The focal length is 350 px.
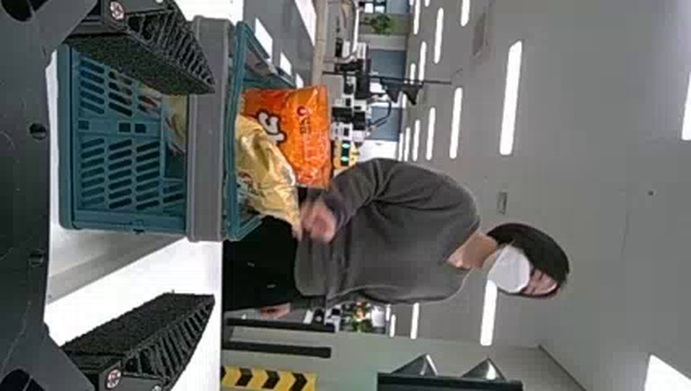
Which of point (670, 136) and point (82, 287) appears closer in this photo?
point (82, 287)

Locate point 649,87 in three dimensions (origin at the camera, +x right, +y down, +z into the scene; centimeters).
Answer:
(183.3, -64.6, 211.4)

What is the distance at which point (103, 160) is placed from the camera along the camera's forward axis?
323mm

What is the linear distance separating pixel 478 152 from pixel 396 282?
449.1 centimetres

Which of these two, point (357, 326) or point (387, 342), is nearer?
point (387, 342)

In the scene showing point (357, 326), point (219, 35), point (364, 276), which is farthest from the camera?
point (357, 326)

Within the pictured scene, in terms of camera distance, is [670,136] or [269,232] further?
[670,136]

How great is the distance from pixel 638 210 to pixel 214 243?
249.5 cm

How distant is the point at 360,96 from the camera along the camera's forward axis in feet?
31.57

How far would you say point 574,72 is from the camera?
114.40 inches

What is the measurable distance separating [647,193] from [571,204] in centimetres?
74.9

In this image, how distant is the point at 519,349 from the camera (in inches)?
119.08

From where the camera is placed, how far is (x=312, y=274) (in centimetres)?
102.3

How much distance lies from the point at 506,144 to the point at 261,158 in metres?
4.26

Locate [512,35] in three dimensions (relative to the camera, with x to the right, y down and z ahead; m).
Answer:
(1.997, -1.906, 4.200)

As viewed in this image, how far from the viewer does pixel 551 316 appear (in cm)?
294.2

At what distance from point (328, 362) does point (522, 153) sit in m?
2.83

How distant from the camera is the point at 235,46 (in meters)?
0.32

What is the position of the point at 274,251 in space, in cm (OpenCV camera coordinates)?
(-21.1, 17.2, 105.2)

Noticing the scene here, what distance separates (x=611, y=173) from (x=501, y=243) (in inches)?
74.40

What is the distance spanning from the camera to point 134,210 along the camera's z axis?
325mm

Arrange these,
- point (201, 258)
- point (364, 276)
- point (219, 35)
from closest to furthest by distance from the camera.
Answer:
point (219, 35)
point (201, 258)
point (364, 276)

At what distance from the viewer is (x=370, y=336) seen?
3.13m
